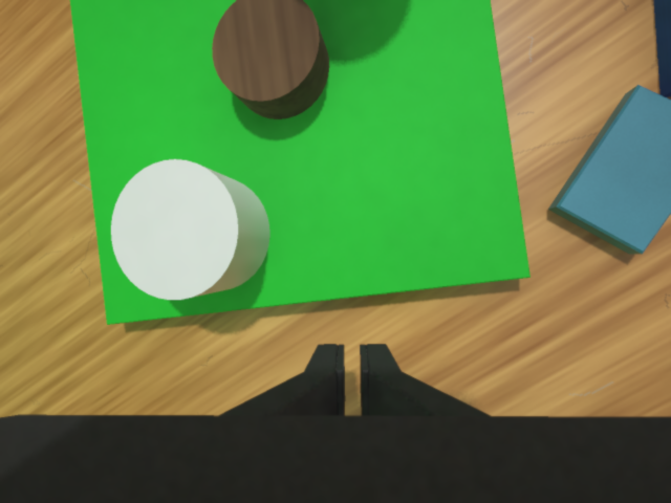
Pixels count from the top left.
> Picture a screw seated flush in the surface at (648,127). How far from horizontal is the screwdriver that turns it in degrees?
90
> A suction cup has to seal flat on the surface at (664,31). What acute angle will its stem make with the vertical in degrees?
90
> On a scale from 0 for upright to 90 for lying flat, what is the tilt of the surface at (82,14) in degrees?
90
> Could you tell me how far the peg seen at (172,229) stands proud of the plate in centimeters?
3
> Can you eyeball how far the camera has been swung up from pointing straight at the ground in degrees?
10
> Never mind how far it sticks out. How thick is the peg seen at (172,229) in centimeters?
5
